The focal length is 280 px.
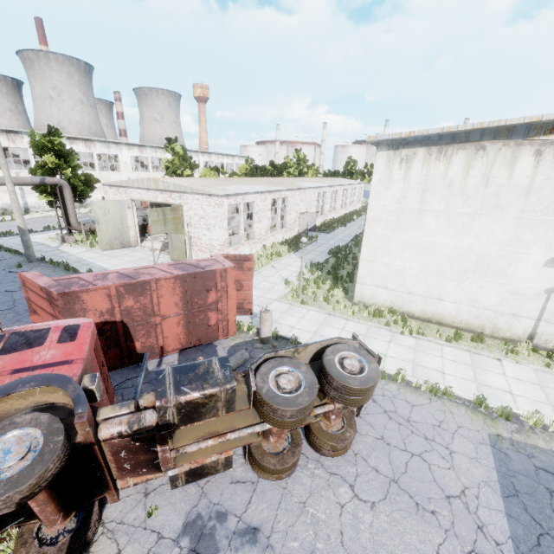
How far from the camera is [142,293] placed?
30.0 feet

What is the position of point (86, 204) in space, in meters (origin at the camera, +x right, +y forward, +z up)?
(-29.24, 42.44, 11.07)

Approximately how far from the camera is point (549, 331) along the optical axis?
11.4 meters

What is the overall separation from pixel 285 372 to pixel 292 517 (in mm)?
2907

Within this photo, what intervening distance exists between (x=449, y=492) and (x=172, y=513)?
605 cm

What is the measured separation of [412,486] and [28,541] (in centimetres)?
765

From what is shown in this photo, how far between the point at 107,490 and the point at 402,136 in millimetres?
14194

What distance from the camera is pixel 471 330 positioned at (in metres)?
12.7

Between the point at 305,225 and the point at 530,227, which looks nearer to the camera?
the point at 530,227

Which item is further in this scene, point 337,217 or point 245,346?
point 337,217

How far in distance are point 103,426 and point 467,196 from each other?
13843 mm

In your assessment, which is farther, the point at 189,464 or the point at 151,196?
the point at 151,196

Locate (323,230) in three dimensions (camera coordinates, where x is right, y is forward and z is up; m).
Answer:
(5.55, 33.22, 5.55)

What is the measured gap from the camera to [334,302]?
49.8 ft

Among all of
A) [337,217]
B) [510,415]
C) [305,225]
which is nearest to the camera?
[510,415]

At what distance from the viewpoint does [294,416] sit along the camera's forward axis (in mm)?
5148

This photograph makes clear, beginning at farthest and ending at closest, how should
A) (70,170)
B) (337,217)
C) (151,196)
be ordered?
(337,217)
(70,170)
(151,196)

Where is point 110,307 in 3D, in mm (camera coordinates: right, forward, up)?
(-5264, 8750, -971)

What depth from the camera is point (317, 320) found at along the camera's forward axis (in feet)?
43.5

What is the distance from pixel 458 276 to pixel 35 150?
105ft

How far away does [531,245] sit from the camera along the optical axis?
1081cm

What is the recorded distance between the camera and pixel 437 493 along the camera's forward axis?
245 inches

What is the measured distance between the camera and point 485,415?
835cm
